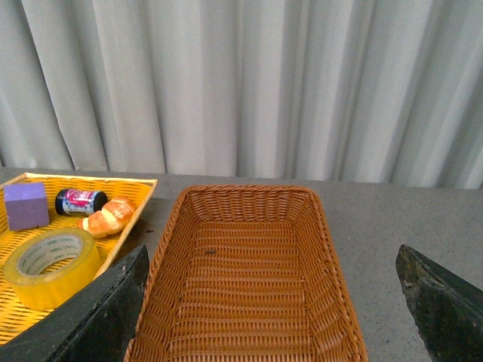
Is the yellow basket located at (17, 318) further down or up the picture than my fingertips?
down
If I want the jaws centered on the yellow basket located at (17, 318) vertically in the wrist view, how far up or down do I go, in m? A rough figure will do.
0.27 m down
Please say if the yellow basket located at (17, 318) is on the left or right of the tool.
left
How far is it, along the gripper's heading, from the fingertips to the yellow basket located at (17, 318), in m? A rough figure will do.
roughly 0.17 m
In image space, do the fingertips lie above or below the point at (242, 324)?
above
